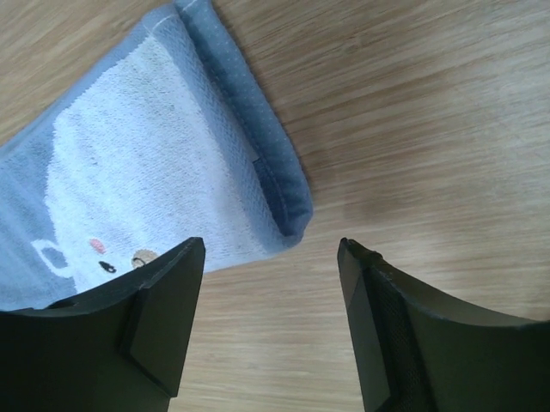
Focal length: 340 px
I'm aiming for the towel at x=165, y=149: left or right from here? -> left
Along the gripper's pointing direction, would the towel at x=165, y=149 lie beyond a 7 centimeters advance? (Y/N) -> N
